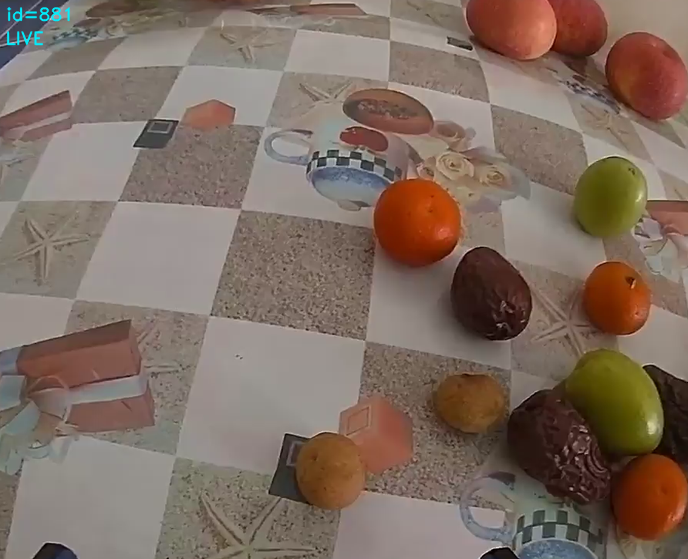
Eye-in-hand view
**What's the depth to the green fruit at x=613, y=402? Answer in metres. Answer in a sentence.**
Looking through the camera, the green fruit at x=613, y=402 is about 0.167 metres away.

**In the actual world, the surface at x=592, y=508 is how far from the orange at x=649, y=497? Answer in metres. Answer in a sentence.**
The vector from the surface at x=592, y=508 to the orange at x=649, y=497 has a length of 0.029 metres.

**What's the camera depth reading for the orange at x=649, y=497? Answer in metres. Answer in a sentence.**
From the lens, the orange at x=649, y=497 is about 0.151 metres away.

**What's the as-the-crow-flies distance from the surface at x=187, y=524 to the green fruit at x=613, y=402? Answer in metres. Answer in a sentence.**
The distance separating the surface at x=187, y=524 and the green fruit at x=613, y=402 is roughly 0.176 metres.

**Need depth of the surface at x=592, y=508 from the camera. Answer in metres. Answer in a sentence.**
From the lens, the surface at x=592, y=508 is about 0.170 metres away.

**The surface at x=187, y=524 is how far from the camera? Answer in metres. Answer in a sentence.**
The camera sees the surface at x=187, y=524 at a depth of 0.150 metres.

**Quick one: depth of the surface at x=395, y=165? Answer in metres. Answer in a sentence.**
Relative to the camera, the surface at x=395, y=165 sits at a depth of 0.255 metres.

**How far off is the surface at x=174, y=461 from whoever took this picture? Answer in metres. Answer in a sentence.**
From the viewpoint of this photo, the surface at x=174, y=461 is 0.162 metres away.

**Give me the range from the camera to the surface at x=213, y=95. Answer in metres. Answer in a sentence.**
The surface at x=213, y=95 has a depth from the camera of 0.276 metres.

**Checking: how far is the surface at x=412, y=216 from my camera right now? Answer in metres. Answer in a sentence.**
The distance from the camera to the surface at x=412, y=216 is 0.200 metres.

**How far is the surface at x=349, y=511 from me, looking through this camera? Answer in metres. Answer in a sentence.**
The picture puts the surface at x=349, y=511 at a depth of 0.160 metres.

